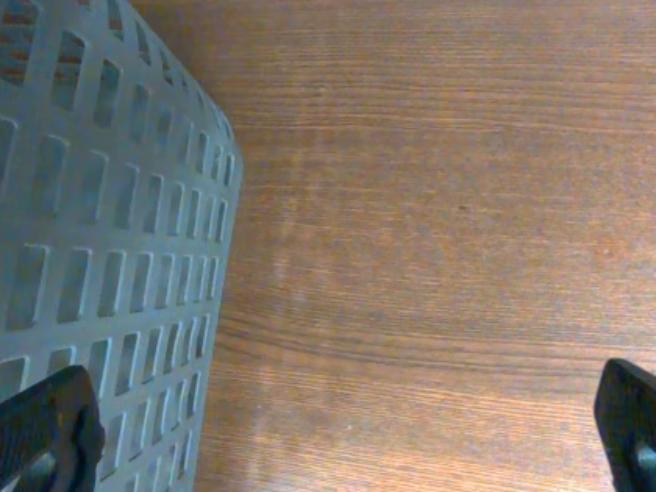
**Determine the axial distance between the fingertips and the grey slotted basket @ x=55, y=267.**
3.0 in

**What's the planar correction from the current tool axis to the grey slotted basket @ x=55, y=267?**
4.0 in left / 0.9 in down

